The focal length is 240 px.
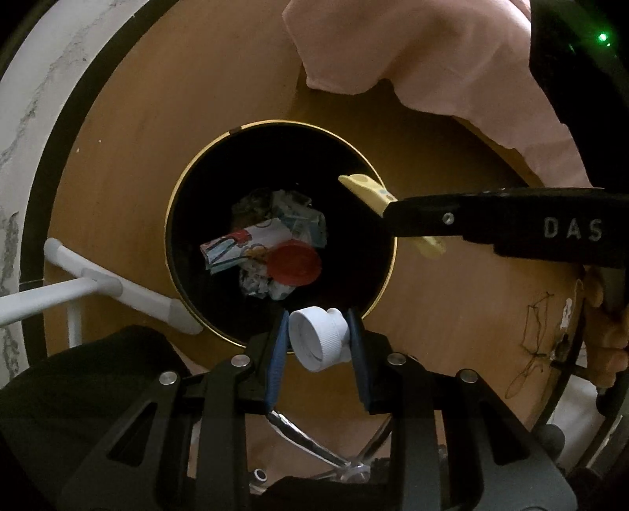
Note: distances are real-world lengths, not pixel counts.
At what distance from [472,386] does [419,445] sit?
2.8cm

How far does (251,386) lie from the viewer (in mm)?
64

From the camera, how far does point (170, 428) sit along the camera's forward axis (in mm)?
45

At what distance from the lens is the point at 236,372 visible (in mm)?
66

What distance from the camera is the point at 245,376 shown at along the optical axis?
6.8 centimetres

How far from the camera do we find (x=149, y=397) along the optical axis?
5.0 centimetres

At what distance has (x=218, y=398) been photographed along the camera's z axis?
5.4 cm

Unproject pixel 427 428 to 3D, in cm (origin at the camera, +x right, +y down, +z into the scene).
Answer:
(2.8, 4.1, 4.3)

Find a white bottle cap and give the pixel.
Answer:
(318, 343)

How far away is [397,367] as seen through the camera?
0.066m

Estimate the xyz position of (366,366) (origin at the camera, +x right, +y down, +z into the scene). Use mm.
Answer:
(17, 35, 73)

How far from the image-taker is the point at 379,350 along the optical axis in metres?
0.080

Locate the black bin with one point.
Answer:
[179, 220]

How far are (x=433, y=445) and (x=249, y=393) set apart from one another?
5.2 cm
